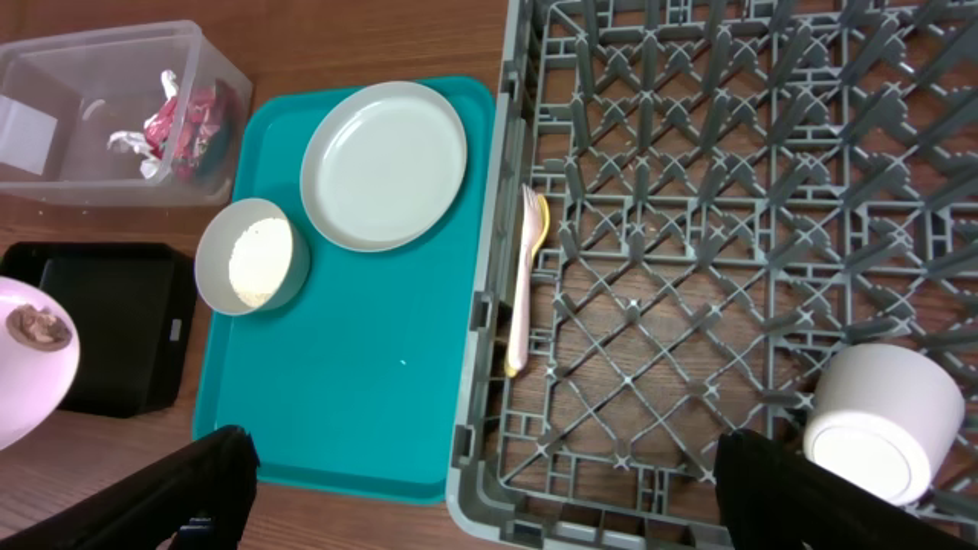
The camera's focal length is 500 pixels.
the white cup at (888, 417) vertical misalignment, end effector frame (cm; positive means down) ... 11
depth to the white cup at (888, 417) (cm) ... 26
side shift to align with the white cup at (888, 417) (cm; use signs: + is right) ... 21
